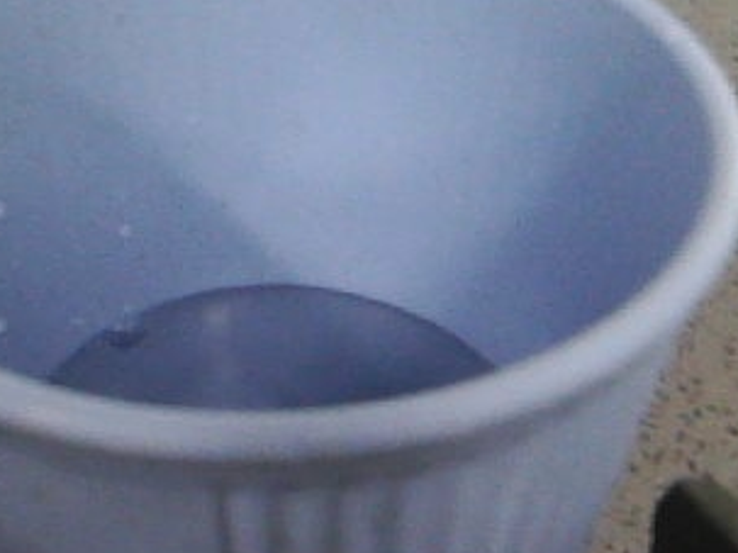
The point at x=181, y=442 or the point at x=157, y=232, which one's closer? The point at x=181, y=442
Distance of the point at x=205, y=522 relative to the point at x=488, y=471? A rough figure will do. 2 cm
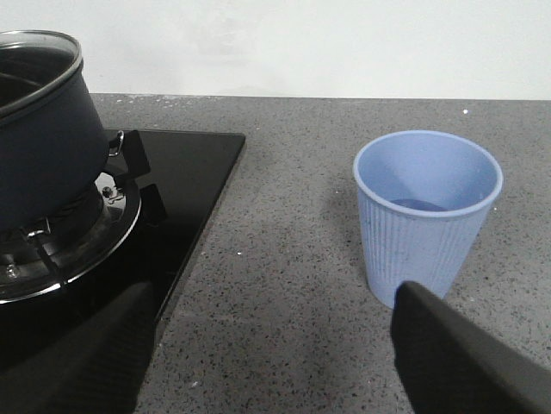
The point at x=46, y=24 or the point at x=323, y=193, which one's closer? The point at x=323, y=193
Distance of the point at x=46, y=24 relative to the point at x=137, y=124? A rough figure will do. 18 cm
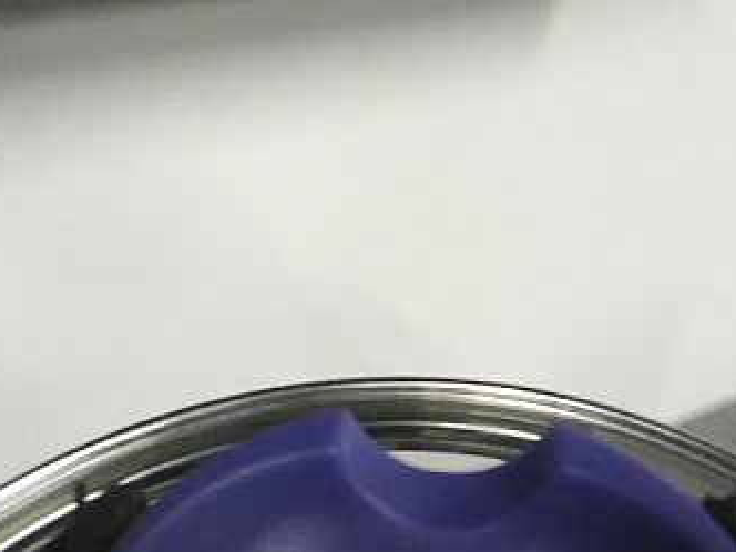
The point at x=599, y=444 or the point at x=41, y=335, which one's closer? The point at x=599, y=444
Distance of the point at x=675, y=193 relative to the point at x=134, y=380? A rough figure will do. 27 cm
